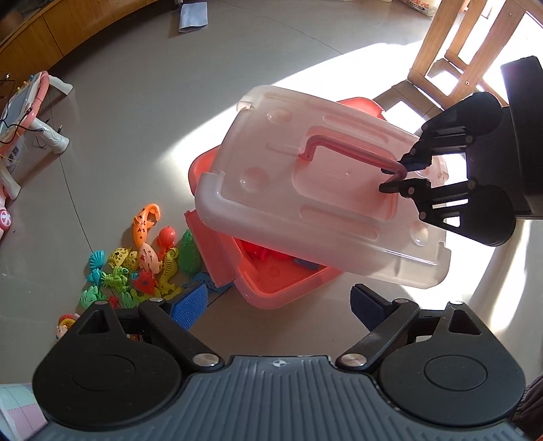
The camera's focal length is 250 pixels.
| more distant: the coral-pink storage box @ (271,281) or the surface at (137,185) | The surface at (137,185) |
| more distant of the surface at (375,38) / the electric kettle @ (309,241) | No electric kettle in view |
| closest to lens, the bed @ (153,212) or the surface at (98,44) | Not found |
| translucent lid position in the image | (315,203) |
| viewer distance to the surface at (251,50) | 58.0 cm |
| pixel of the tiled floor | (142,101) |
